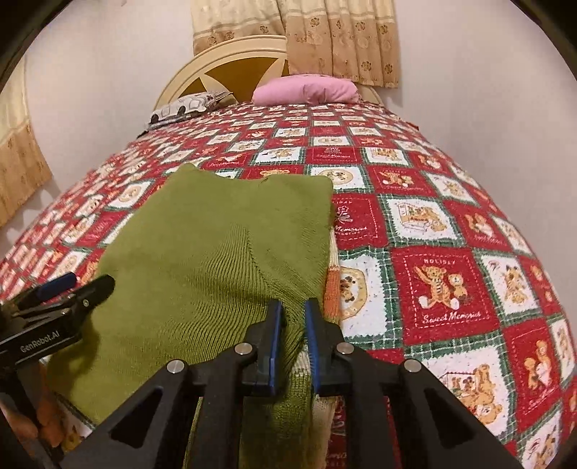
distance camera point (x=349, y=302)
(in cm) A rough figure will do. 15 centimetres
distance camera point (x=225, y=321)
(in cm) A rough figure will do. 12 centimetres
distance camera point (x=474, y=196)
(in cm) A rough figure will do. 27 centimetres
distance camera point (x=343, y=267)
(in cm) A rough figure will do. 18 centimetres
distance camera point (x=260, y=88)
(in cm) A rough figure will do. 94 centimetres
distance camera point (x=325, y=227)
(in cm) A rough figure will do. 16 centimetres
depth of point (x=466, y=270)
(in cm) A rough figure will do. 16 centimetres
